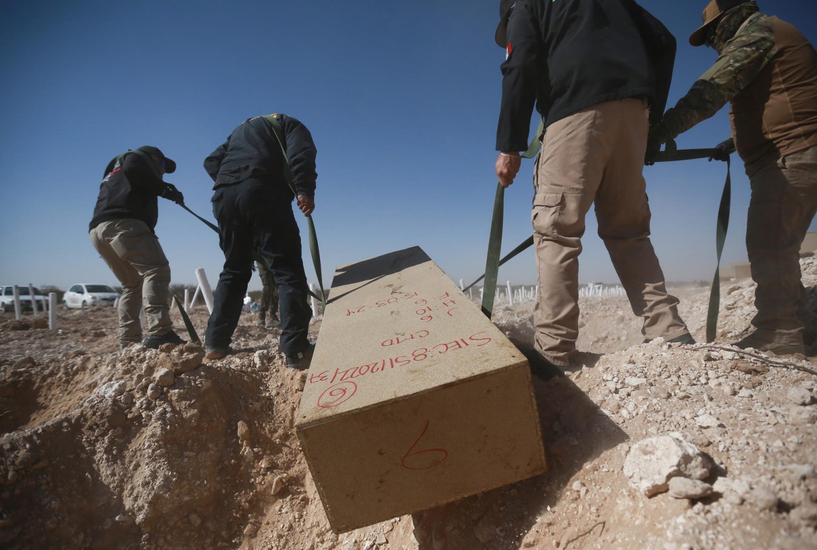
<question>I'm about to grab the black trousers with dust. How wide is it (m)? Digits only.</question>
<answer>0.41</answer>
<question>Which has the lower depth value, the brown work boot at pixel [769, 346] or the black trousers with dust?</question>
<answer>brown work boot</answer>
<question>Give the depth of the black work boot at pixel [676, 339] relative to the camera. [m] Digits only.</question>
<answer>1.62</answer>
